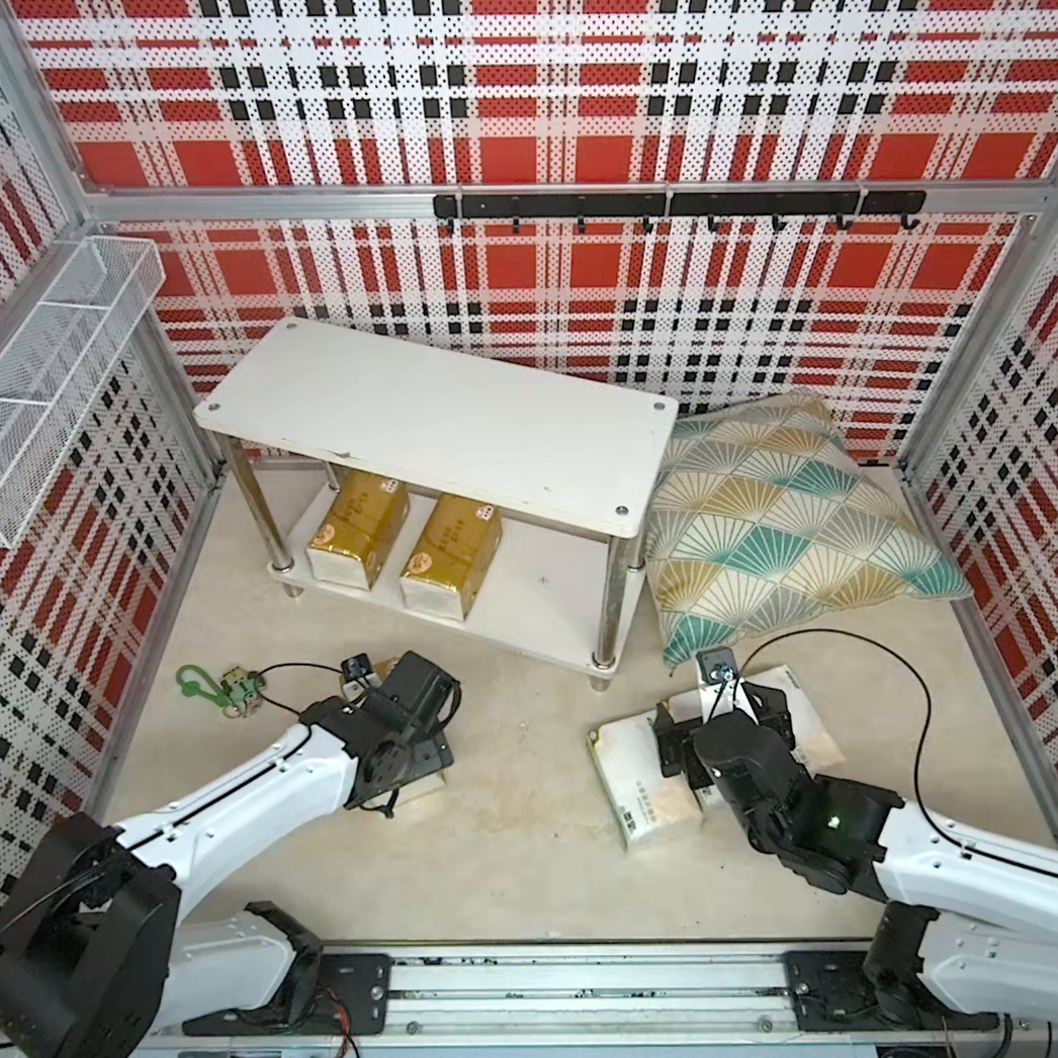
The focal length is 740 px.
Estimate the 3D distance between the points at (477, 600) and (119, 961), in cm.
61.5
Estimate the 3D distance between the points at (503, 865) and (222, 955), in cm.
35.5
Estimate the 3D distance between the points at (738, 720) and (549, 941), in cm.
35.4
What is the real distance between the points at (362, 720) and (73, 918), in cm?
23.4
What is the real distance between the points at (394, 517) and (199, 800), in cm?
57.2
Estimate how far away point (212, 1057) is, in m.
0.72
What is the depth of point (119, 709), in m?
1.01
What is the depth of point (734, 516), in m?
0.95
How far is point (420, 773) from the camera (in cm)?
78.6
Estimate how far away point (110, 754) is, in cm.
97.2
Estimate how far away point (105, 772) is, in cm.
95.4
